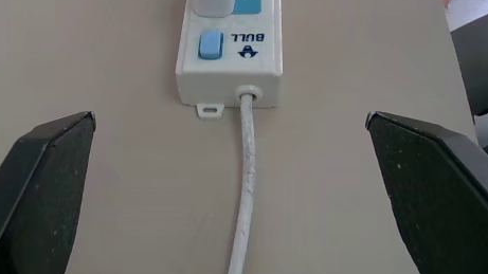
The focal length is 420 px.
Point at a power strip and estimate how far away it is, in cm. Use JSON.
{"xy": [229, 57], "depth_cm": 22.7}
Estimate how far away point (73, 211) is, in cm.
8.6
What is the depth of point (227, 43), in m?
0.232
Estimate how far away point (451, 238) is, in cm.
7.1
